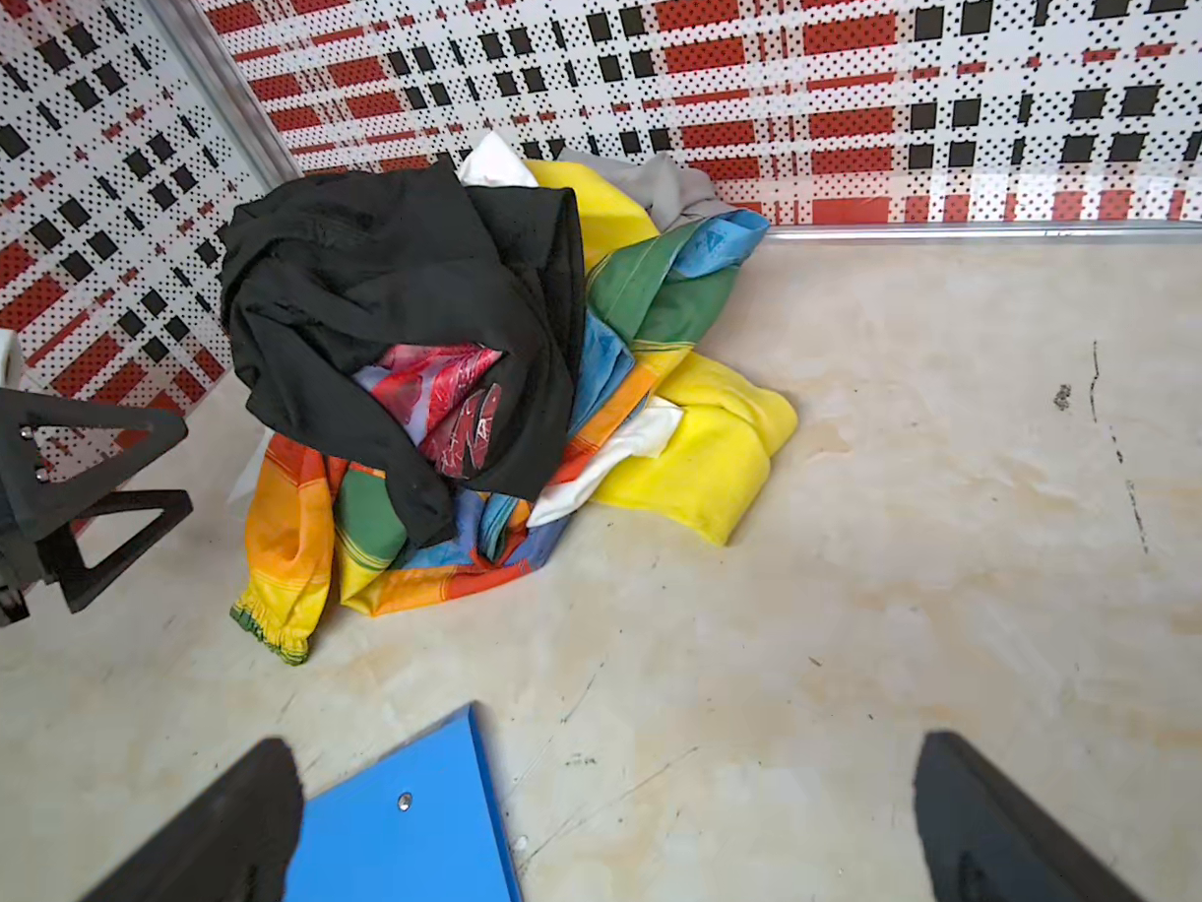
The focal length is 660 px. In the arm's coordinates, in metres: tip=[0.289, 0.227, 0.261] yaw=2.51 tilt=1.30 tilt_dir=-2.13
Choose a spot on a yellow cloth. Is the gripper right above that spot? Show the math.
Yellow cloth: pixel (723, 449)
Where the gripper would land: below the image
Offset right in the image ≈ 0.020 m
Offset up in the image ≈ 0.242 m
Image right, in the arm's axes = (cos(yaw), sin(yaw)) = (cos(2.51), sin(2.51)) = (-0.807, 0.590)
Image up, in the arm's axes = (-sin(yaw), cos(yaw)) = (-0.590, -0.807)
Move = offset right × image right + offset up × image up = 0.020 × (-0.807, 0.590) + 0.242 × (-0.590, -0.807) = (-0.159, -0.183) m
Target = tip + move = (0.289, 0.227) + (-0.159, -0.183) = (0.130, 0.044) m
Length of the move = √((-0.159)² + (-0.183)²) = 0.242 m
Lined up (within 0.02 m)? 0.242 ≥ 0.02, so no
